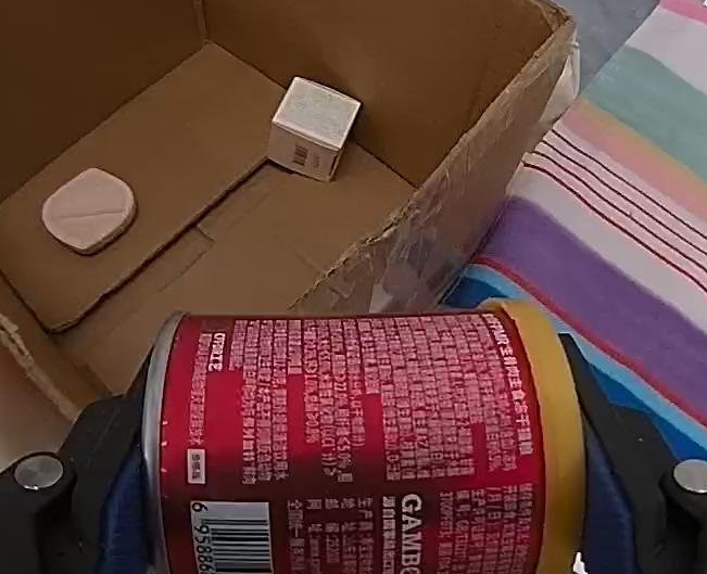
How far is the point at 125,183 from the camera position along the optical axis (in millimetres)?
457

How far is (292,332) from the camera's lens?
0.343 ft

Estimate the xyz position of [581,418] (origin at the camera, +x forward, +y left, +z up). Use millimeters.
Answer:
(95, -33, -20)

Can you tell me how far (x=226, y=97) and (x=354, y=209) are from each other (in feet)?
0.47

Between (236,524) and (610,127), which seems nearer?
(236,524)

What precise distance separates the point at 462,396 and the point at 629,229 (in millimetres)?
382

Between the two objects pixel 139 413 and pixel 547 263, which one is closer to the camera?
pixel 139 413

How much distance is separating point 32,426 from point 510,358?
0.30 metres

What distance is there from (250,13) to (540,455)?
0.45 metres

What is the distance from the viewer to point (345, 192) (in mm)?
485

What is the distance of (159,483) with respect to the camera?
8.8 centimetres

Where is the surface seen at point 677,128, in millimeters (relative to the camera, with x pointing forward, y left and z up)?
(467, -252, 116)

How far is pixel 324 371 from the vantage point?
0.10m

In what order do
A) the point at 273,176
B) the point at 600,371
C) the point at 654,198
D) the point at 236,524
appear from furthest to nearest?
the point at 273,176, the point at 654,198, the point at 600,371, the point at 236,524

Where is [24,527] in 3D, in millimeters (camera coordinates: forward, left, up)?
(70, 39, -30)

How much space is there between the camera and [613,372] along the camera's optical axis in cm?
39.2

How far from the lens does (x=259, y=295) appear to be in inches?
17.76

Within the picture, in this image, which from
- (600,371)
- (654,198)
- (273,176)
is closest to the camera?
(600,371)

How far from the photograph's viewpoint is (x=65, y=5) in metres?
0.40

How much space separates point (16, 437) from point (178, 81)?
0.33m

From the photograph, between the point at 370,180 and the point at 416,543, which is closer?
the point at 416,543

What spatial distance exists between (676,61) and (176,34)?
420 mm

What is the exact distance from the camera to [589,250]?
426 mm
